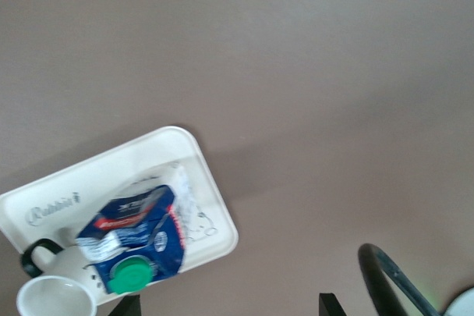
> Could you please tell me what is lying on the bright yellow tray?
The tray is white, not yellow; it holds a package and a mug.
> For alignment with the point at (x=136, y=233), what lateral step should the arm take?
84 millimeters left
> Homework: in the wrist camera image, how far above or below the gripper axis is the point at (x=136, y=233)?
11 millimeters up
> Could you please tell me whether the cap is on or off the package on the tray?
The cap is on the package.
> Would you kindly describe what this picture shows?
A white tray holding a blue and white package with a green cap and a white mug with a dark handle sits on a plain greyish-brown surface, with a dark curved object at the lower right.
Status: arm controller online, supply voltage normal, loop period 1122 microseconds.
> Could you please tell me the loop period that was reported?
The reported loop period is 1122 microseconds.
